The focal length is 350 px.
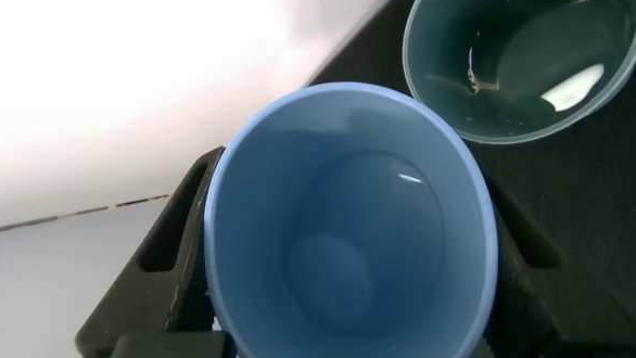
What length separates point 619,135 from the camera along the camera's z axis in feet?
0.584

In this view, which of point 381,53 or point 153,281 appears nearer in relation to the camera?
point 153,281

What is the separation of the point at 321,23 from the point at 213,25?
0.249ft

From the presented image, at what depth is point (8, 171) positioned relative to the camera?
241 mm

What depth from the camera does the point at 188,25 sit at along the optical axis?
0.202 m

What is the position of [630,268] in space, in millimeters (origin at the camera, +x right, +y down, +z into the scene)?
(159, 46, 184)

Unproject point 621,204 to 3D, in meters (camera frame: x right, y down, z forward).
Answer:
(0.153, 0.013, 0.183)

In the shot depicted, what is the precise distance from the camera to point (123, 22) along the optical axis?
18.3cm

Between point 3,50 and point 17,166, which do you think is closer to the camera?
point 3,50

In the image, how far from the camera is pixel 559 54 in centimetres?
18.2

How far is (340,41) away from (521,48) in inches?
4.87

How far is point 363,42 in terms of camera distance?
25.9 centimetres

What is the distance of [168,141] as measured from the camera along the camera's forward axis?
29.0 centimetres

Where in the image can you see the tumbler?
(353, 268)

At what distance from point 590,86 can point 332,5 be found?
154 mm

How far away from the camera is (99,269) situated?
0.307 m

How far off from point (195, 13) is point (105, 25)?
0.157 ft

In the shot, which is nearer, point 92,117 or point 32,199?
point 92,117
